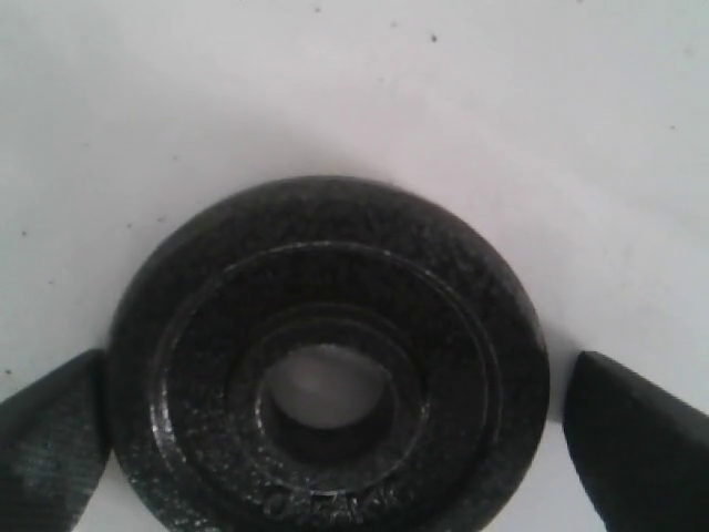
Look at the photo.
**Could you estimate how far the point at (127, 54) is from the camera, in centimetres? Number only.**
10.8

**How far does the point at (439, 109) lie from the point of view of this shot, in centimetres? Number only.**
11.1

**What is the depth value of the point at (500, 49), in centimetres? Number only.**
10.8

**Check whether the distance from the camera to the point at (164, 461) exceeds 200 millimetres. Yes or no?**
No

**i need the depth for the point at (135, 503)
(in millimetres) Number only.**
131

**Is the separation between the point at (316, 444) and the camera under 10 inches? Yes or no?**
Yes

